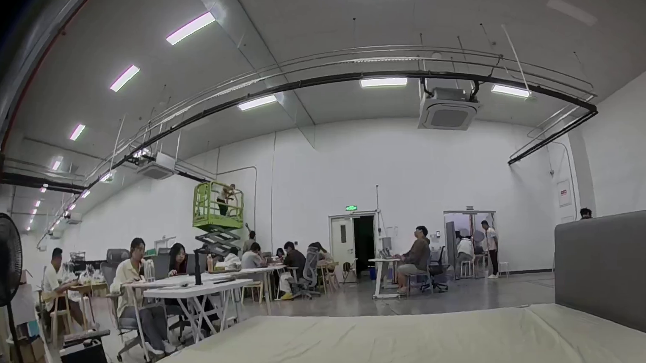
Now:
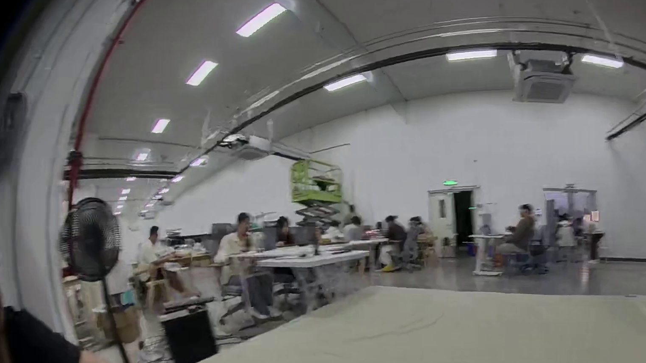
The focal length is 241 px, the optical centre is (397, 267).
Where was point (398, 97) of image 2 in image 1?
[307, 120]
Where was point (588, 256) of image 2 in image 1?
[489, 272]
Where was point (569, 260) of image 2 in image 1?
[470, 277]
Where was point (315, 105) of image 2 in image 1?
[225, 124]
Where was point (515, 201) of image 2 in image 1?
[414, 224]
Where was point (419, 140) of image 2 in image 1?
[323, 165]
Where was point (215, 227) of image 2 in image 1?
[111, 253]
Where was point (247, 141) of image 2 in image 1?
[154, 158]
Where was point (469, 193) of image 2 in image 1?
[371, 218]
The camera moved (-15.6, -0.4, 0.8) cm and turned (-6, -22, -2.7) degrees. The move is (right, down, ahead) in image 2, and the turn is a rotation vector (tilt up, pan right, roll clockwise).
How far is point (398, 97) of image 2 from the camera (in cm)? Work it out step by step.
Match in image 1: (307, 120)
Lens distortion: too large to triangulate
Depth by eye: about 620.8 cm
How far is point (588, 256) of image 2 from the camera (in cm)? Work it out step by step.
Match in image 1: (489, 272)
Lens distortion: too large to triangulate
Depth by eye: about 534.8 cm
